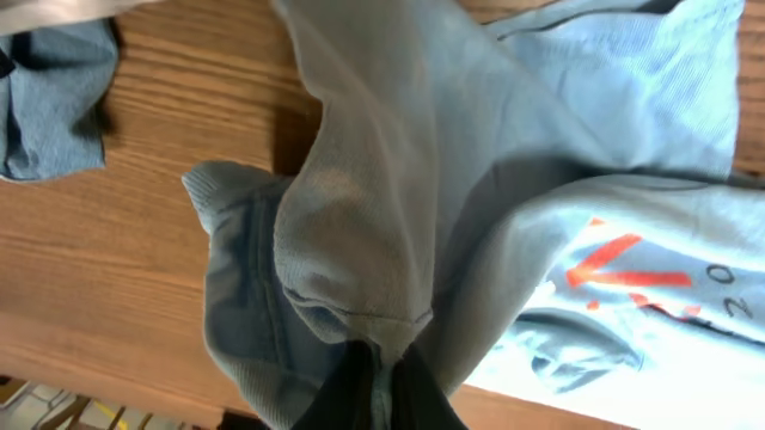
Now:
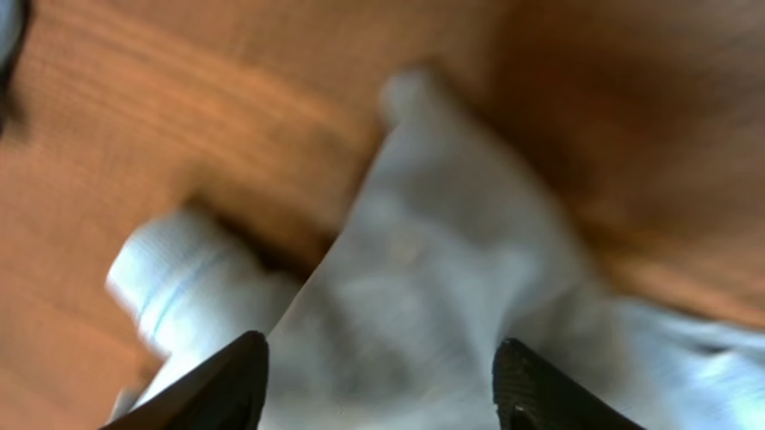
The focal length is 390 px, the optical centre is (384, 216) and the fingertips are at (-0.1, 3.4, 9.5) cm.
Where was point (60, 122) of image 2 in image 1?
[145, 130]
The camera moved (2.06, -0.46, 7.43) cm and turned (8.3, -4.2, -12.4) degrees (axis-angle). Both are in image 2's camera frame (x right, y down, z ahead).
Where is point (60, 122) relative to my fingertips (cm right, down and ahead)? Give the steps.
In image 1: (145, 130)
Lens distortion: small
With the camera's turn undone = (145, 130) rotated by (-8.3, 4.2, 12.4) degrees = (205, 147)
Disparity in x = 205 - 60 = 145 px
Pixels from centre = 205 - 384 = -179 px
Depth = (focal length * move right - pixels from centre * move ahead) / disparity = (390 * 2.06 - (-179) * 7.43) / 145 = (803.4 - (-1329.97)) / 145 = 2133.37 / 145 = 14.7 cm
Right of the camera ~ -12.4 cm
Down from the camera ~ -3.6 cm
From the fingertips = (right, down, depth) - fingertips = (-12.4, -3.6, 14.7) - (-0.1, 3.4, 9.5) = (-12.3, -7.0, 5.2) cm
Would the fingertips close on that exact spot? no
